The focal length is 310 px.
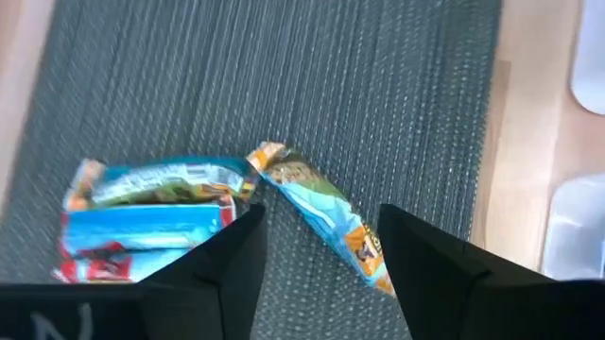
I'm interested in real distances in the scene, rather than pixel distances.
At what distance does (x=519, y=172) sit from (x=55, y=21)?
1.264ft

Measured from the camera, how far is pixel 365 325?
22.6 cm

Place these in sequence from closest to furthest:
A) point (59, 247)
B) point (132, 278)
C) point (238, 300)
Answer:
1. point (238, 300)
2. point (132, 278)
3. point (59, 247)

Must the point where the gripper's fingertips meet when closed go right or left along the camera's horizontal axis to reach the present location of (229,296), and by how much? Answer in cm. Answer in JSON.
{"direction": "left", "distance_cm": 2.5}

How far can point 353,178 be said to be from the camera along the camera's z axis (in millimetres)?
235

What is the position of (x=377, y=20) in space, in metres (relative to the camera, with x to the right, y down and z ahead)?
(0.062, -0.118, 0.245)

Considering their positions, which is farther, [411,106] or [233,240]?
[411,106]

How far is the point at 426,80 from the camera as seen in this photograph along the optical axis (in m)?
0.241

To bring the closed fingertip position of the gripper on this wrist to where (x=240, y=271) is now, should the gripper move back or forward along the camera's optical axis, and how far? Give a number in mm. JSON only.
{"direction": "back", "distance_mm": 40}

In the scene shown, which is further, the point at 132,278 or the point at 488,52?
the point at 488,52

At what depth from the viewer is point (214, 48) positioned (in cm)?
24.2

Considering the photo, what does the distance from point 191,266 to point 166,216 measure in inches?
6.50

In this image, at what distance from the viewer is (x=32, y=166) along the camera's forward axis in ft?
0.768

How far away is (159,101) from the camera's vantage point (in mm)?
238

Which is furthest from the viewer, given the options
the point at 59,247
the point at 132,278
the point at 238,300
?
the point at 59,247

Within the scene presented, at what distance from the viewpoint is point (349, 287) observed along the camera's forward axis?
8.98 inches

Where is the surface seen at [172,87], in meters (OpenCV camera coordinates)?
(-0.100, -0.063, 0.239)

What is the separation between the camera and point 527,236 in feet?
0.760

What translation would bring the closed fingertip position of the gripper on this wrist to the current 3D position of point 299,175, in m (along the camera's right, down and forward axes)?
(-0.012, -0.013, 0.101)

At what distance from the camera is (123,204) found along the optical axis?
215mm

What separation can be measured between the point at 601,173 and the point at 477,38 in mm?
142

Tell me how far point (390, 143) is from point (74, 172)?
0.245m

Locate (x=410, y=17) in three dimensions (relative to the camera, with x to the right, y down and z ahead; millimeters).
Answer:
(88, -121, 245)

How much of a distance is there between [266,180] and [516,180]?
0.633 feet

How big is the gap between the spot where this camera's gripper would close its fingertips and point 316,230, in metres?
0.116

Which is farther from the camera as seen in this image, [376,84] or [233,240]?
[376,84]

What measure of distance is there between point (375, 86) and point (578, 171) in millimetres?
170
